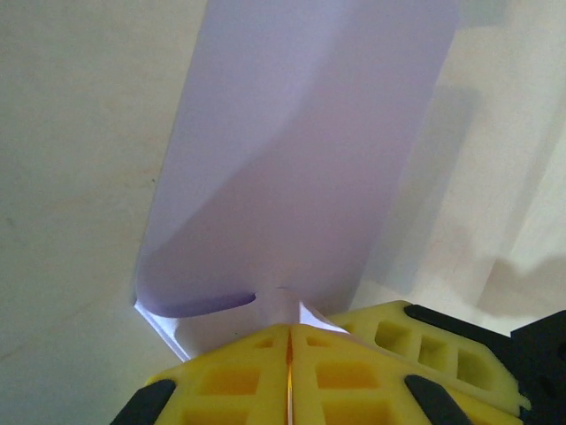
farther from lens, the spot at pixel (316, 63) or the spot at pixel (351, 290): the spot at pixel (351, 290)
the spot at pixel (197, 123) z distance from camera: 62 mm
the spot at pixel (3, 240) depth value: 46 mm
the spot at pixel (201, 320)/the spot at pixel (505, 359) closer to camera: the spot at pixel (201, 320)
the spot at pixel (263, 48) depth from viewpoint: 67 mm
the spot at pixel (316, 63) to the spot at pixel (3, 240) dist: 68 mm
